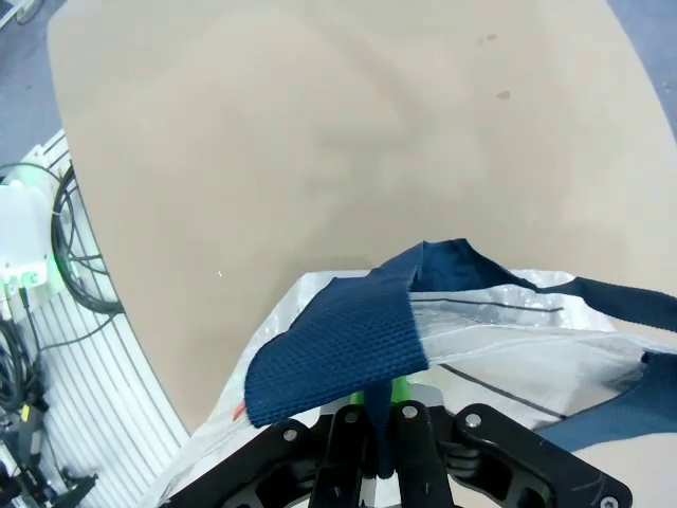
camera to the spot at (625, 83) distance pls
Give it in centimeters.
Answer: 28.5 centimeters
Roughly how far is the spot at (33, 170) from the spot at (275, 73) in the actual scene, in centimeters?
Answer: 46.8 centimeters
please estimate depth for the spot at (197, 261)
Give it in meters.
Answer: 0.330 meters
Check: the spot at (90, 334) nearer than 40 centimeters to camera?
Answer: No
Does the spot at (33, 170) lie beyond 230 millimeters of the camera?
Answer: Yes
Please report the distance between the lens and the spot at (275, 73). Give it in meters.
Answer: 0.310 meters
